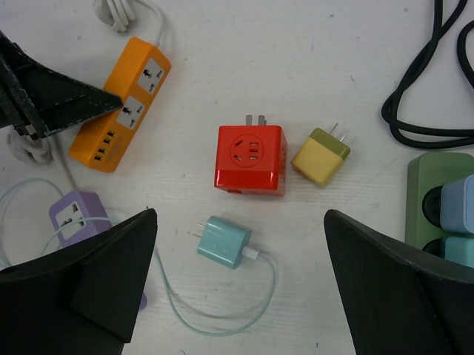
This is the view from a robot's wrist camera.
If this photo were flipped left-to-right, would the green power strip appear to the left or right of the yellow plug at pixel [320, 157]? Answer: left
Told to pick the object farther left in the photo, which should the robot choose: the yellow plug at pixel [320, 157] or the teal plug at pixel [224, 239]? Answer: the teal plug
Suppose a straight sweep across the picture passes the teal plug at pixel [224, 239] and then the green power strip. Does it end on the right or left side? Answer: right
